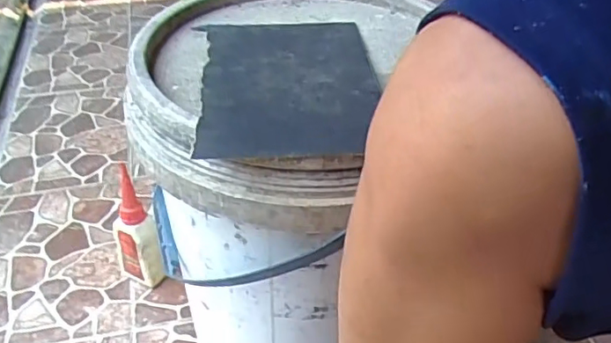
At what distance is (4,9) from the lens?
4.772 feet

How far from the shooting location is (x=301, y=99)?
0.43 m

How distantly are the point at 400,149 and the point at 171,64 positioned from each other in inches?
12.79

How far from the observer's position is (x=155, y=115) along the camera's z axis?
1.384 ft

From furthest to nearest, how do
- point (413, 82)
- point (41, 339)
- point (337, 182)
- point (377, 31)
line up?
point (41, 339)
point (377, 31)
point (337, 182)
point (413, 82)

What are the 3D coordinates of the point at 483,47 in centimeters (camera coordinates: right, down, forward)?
(6.0, -4.2, 19.3)

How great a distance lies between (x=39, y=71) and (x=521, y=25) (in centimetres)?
118.4

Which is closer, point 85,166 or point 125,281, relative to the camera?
point 125,281

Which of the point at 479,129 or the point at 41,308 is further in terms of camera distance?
the point at 41,308

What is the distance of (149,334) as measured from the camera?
28.15 inches

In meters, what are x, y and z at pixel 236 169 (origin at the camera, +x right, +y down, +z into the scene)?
(-0.048, -0.002, 0.399)

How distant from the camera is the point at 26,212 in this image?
881 millimetres

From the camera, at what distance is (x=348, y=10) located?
58.4cm

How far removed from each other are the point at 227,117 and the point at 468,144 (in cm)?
24.2

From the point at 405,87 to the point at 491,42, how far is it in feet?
0.13

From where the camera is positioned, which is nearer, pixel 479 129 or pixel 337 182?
pixel 479 129

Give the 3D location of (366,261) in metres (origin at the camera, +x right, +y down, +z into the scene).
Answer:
(0.028, 0.042, 0.266)

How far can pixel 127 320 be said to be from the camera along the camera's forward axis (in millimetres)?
729

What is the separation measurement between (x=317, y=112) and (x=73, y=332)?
48.8cm

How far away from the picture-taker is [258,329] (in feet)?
1.78

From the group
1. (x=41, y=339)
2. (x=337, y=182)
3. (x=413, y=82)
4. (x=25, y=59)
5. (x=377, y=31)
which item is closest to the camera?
(x=413, y=82)

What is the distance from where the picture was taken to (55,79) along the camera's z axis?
118.5cm

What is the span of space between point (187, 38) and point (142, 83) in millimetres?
113
